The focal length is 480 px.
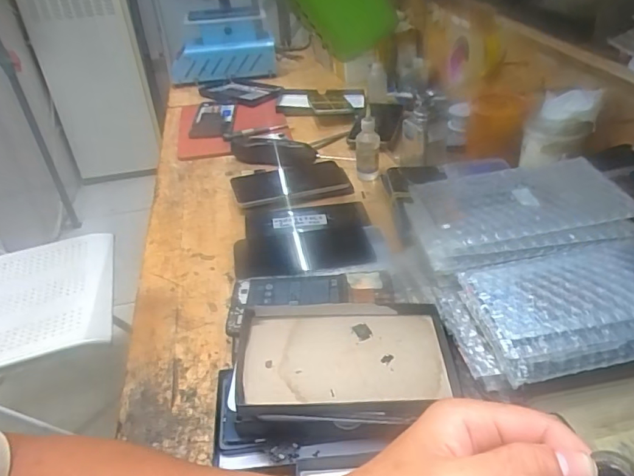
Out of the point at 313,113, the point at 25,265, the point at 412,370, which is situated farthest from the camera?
the point at 25,265

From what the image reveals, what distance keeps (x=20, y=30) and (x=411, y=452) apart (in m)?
1.76

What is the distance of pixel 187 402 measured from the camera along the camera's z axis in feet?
1.39

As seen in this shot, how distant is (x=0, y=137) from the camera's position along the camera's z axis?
1.50m

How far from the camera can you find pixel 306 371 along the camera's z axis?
15.35 inches

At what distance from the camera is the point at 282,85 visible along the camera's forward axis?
103.7 cm

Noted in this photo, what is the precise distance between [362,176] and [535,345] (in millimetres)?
429

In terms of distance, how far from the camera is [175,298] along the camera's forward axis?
0.53m

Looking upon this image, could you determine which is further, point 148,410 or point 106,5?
point 106,5

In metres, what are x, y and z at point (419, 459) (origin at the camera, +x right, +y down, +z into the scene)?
(0.047, 0.101, 0.220)

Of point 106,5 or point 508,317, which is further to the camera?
point 106,5

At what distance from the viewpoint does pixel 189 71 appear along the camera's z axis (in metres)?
1.02

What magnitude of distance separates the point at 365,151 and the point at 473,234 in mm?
342

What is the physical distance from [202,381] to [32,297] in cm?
68.0

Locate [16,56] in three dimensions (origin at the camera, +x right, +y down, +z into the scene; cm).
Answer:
(-86.5, -52.2, 139.0)

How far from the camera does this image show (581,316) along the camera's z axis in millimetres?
337

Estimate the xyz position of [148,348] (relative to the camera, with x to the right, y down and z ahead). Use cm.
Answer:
(-16.4, 10.7, 47.0)

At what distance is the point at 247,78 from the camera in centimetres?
105.8

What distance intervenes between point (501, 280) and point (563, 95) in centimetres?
33.7

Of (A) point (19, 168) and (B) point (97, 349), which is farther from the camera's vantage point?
(A) point (19, 168)

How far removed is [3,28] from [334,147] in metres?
1.15

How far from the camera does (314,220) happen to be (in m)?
0.63

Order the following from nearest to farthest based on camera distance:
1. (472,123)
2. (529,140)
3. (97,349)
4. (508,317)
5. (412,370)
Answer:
(508,317) < (412,370) < (529,140) < (472,123) < (97,349)
